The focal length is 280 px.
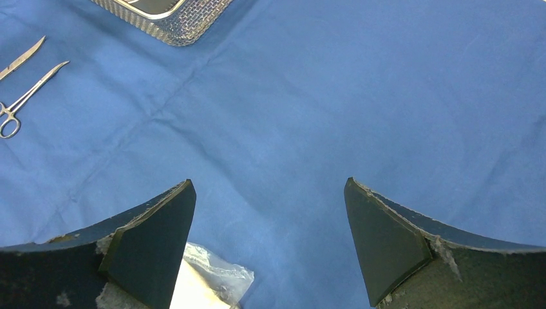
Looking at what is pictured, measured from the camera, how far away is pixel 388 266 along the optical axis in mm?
94

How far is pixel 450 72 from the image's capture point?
31.0cm

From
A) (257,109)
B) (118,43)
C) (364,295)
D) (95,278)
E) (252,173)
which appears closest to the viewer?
(95,278)

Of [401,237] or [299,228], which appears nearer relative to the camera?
[401,237]

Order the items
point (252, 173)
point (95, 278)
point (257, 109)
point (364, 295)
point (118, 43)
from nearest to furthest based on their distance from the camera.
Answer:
point (95, 278), point (364, 295), point (252, 173), point (257, 109), point (118, 43)

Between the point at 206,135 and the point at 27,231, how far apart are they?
8.82 inches

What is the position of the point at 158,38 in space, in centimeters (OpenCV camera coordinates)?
(-14.5, -15.0, 35.4)

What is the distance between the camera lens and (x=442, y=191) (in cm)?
27.3

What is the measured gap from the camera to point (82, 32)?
383 mm

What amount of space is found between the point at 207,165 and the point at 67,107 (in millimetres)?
206

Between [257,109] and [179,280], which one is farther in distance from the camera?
[257,109]

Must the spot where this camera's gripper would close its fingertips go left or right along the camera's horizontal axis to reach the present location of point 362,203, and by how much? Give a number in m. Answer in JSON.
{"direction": "right", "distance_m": 0.041}

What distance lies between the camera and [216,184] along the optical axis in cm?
29.9

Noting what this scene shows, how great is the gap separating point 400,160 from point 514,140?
116 mm

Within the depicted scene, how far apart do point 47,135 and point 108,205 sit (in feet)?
0.43

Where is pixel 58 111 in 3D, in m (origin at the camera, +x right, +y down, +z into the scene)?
(-0.270, -0.055, 0.349)

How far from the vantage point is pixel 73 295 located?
6.0 centimetres

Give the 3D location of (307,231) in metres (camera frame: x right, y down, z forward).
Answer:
(0.035, 0.075, 0.275)

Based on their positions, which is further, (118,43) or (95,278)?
(118,43)

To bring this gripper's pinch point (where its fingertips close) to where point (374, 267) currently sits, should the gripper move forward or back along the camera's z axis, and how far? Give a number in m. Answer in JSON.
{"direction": "back", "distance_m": 0.042}

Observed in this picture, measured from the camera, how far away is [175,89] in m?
0.34

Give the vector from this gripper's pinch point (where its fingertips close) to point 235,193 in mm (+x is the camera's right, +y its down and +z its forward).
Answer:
(-37, 23, 145)

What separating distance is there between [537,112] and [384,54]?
0.543ft

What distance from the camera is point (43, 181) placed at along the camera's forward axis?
0.32 meters

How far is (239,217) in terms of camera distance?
286 mm

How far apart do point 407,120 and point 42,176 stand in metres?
0.42

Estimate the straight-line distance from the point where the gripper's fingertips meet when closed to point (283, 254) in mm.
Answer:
146
